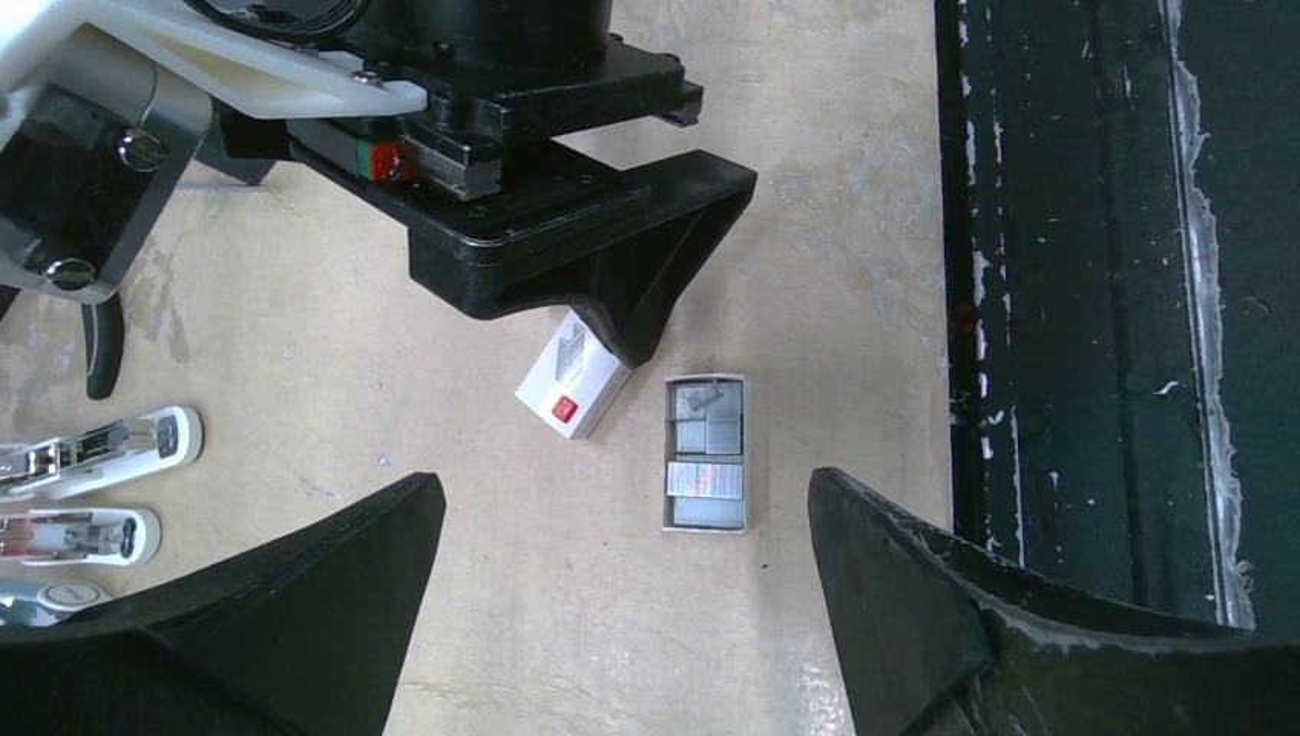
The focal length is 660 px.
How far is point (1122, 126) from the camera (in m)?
0.211
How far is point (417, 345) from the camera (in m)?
0.293
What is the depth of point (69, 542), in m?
0.322
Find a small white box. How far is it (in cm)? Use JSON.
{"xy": [575, 379], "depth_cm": 24.8}
